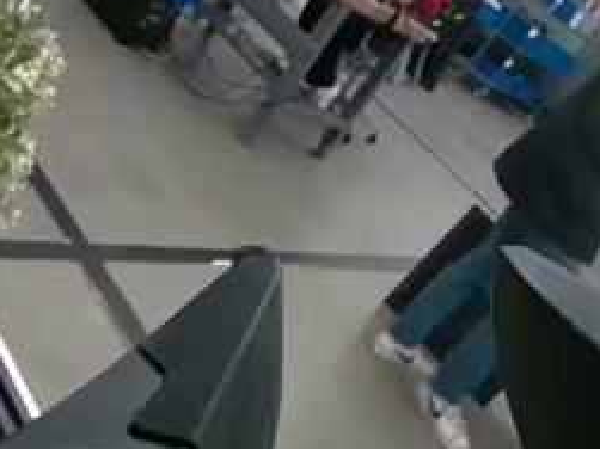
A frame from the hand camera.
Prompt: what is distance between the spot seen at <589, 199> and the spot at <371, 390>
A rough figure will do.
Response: 0.9 metres or so.

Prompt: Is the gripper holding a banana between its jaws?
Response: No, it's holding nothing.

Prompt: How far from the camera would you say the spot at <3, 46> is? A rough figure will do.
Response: Somewhere near 0.4 metres.

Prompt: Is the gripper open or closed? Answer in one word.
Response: Open

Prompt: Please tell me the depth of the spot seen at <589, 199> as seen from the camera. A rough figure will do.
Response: The camera is 1.9 metres from the spot seen at <589, 199>.

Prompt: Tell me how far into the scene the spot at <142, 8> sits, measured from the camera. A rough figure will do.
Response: Maybe 3.4 metres.

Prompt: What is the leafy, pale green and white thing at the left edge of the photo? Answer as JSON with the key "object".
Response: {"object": "plant"}

